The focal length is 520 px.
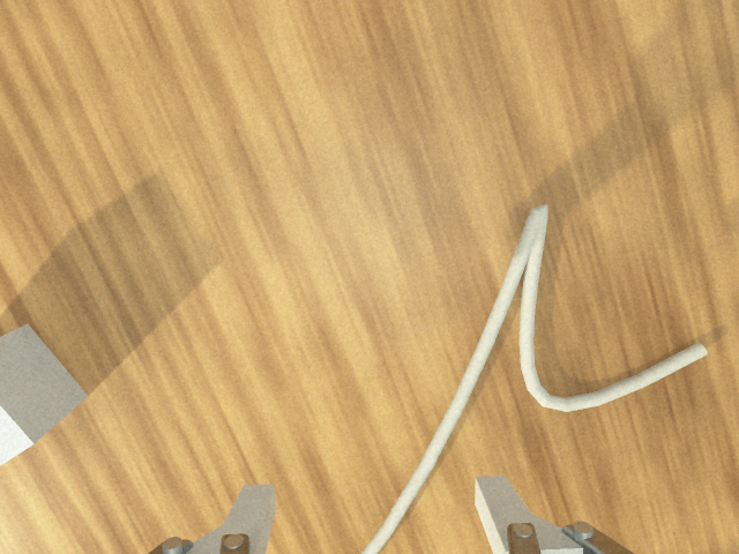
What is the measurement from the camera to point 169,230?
187mm

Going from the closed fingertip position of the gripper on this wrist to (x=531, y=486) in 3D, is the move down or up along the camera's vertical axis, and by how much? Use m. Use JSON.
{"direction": "down", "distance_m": 0.021}

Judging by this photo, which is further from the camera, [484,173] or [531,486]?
[531,486]

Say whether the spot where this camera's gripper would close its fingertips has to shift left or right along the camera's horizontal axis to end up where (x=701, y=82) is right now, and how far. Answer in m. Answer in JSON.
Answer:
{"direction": "right", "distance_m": 0.115}

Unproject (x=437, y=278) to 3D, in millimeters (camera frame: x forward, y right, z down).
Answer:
(194, 25, 1)

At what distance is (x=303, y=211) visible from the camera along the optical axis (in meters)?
0.187

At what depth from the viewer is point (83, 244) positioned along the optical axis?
187 mm

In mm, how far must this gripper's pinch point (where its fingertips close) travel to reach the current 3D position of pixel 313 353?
61

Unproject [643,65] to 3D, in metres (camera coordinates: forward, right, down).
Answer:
(0.181, 0.096, -0.074)

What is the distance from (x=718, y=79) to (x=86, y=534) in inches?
11.76

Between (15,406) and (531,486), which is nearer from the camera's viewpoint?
(15,406)

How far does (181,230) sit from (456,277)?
4.03 inches

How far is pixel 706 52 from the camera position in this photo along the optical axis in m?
0.181

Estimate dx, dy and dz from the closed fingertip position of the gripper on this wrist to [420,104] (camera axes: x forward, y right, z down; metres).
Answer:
(0.024, 0.016, -0.126)

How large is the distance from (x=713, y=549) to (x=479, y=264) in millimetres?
166

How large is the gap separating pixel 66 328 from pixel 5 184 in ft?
0.181

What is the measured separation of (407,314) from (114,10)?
5.69 inches

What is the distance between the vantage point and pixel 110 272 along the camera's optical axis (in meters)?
0.190

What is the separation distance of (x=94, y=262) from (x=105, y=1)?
0.290ft

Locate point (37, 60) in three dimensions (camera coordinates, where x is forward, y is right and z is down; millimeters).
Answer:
(174, -111, -73)

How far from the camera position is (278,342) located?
0.198 m

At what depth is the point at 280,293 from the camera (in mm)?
194

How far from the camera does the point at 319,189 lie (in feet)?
0.610

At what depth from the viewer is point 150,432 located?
0.668 ft
